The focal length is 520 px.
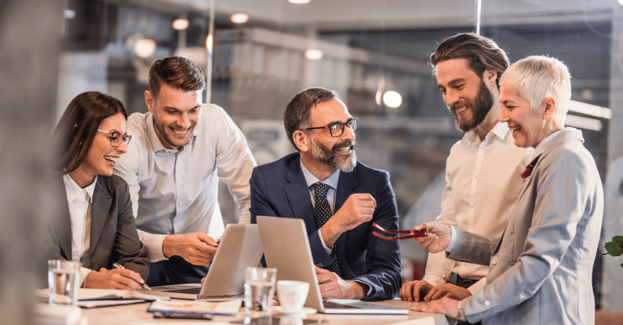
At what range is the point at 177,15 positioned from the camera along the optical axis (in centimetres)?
554

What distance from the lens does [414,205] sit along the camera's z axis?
529cm

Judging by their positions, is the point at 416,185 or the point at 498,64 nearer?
the point at 498,64

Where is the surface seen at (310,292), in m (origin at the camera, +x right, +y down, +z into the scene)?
(0.00, 0.38, 1.52)

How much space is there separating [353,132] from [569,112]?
177 cm

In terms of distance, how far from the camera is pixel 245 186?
2.77 meters

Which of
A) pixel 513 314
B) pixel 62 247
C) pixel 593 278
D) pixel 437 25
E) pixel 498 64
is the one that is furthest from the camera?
pixel 437 25

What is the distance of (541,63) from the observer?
1639 millimetres

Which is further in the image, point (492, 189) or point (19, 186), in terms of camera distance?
point (492, 189)

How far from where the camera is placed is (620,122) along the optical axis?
10.9ft

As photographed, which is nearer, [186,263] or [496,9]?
[186,263]

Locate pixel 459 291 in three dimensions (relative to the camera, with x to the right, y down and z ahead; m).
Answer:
(0.53, 0.46, 1.84)

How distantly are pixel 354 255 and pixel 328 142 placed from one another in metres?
0.50

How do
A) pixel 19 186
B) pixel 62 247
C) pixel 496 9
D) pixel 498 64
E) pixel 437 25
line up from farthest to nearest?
pixel 437 25, pixel 496 9, pixel 498 64, pixel 62 247, pixel 19 186

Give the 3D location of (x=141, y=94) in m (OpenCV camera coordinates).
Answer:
(-1.83, -0.73, 5.59)

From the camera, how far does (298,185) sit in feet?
7.39

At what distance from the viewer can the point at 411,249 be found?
5113 mm

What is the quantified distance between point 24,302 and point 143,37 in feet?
18.4

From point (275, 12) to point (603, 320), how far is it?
4.64 metres

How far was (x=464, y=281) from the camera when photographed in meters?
2.11

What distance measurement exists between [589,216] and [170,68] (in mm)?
1896

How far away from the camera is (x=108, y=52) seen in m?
5.54

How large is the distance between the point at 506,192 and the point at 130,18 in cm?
471
